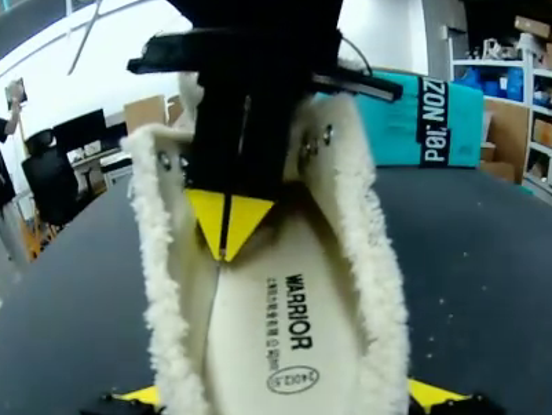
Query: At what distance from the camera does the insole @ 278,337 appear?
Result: 94mm from the camera.
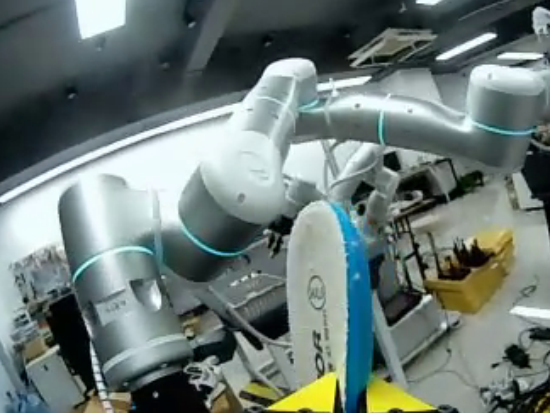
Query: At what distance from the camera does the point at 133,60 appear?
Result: 3861mm from the camera.
